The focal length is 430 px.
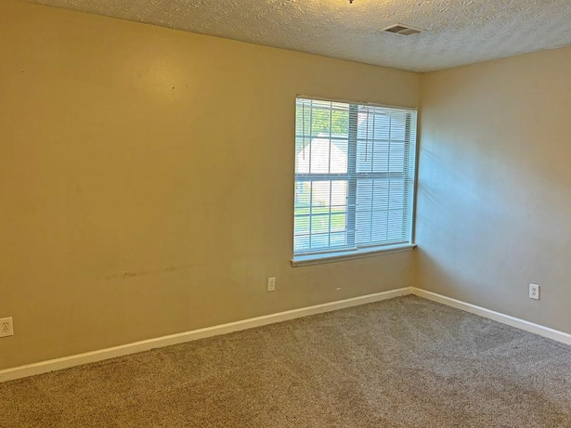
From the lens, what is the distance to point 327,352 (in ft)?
9.80

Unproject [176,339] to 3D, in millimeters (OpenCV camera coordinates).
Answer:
(-785, 906, 3114)

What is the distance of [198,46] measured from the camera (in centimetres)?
297

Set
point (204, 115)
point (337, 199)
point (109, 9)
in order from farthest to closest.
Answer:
point (337, 199) > point (204, 115) > point (109, 9)

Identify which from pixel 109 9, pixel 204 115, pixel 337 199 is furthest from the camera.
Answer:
pixel 337 199

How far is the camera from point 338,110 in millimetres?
3694

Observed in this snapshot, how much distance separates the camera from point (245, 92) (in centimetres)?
320

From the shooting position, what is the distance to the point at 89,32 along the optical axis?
2616 millimetres

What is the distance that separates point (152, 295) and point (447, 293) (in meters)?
2.66

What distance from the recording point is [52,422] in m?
2.16

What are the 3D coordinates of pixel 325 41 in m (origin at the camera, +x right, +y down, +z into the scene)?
(0.29, -1.25, 3.09)

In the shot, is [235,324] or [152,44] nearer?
[152,44]

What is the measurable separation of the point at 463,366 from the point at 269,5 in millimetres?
2528

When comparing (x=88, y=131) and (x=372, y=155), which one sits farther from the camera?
(x=372, y=155)

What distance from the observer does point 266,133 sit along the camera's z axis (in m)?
3.33

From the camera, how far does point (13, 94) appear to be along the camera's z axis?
2.44m

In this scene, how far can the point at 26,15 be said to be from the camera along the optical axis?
2.43m

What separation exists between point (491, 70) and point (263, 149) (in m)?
2.01

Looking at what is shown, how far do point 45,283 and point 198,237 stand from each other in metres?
1.00

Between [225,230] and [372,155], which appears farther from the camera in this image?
[372,155]

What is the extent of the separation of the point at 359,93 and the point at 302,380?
244 cm

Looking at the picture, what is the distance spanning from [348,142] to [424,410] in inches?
89.9

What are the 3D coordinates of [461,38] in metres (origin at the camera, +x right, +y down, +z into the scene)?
(1.21, -1.20, 2.93)
